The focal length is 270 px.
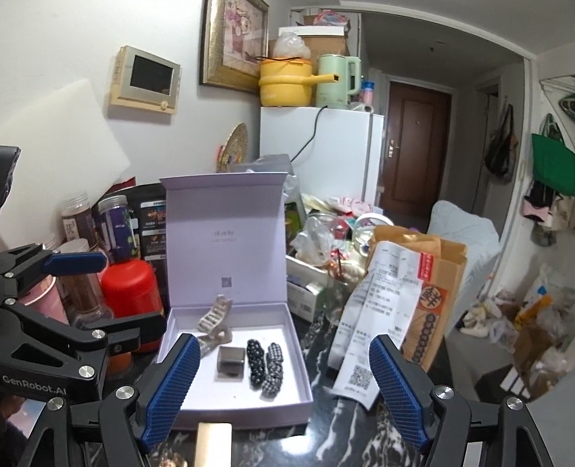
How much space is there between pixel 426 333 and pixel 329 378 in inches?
6.94

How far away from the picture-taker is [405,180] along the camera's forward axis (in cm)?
362.4

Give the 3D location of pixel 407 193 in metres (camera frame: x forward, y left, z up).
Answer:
(3.666, -1.769, 0.620)

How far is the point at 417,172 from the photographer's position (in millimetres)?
3518

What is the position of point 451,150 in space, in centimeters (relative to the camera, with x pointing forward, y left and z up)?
(314.7, -228.3, 122.7)

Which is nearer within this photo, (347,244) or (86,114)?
(86,114)

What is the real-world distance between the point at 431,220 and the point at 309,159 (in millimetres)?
535

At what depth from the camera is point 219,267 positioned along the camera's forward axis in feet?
1.565

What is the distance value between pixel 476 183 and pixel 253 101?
105.78 inches

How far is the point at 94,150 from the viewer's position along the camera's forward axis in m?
0.436

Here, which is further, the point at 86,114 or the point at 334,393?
the point at 86,114

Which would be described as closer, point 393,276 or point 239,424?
point 239,424

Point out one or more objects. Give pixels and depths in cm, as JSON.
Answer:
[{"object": "flat gold rectangular case", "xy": [213, 457], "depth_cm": 22.6}]

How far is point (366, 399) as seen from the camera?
1.106 feet

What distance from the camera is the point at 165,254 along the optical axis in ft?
1.579

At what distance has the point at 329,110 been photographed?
98.9cm

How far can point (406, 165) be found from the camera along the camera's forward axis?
11.647 ft

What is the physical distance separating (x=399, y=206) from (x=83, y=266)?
13.339 feet
